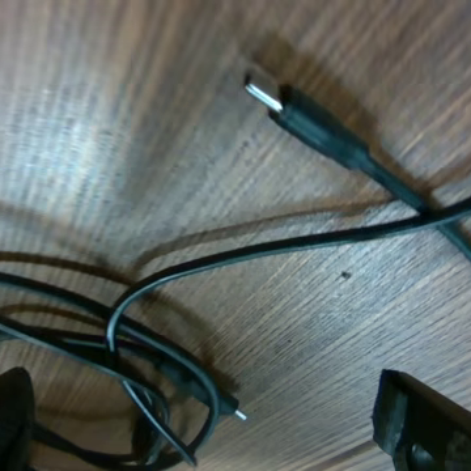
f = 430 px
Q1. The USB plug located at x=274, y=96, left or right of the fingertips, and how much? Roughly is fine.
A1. right: 12 mm

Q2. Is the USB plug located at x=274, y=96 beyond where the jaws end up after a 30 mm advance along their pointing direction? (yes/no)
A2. no

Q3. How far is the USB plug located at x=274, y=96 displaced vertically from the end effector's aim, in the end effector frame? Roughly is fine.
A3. up: 61 mm

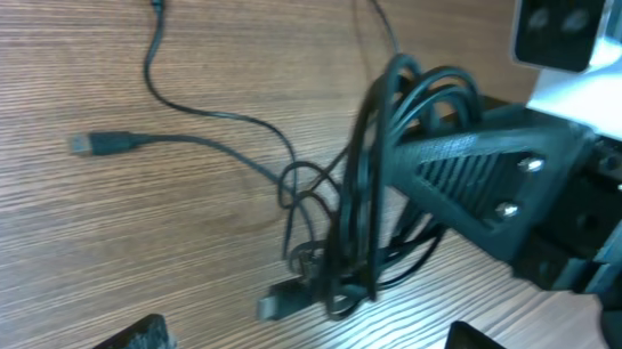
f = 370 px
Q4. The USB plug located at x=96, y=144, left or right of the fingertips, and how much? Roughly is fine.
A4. left: 142 mm

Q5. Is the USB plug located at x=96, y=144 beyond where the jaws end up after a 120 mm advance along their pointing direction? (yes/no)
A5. yes

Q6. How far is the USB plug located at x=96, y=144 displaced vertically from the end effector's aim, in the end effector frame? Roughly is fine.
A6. up: 2 mm

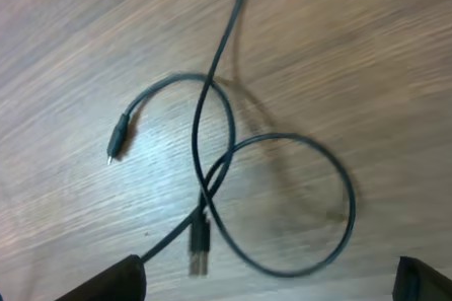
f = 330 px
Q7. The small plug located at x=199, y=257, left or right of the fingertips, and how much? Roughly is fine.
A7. left: 55 mm

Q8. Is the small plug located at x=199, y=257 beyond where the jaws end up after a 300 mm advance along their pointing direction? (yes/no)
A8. no

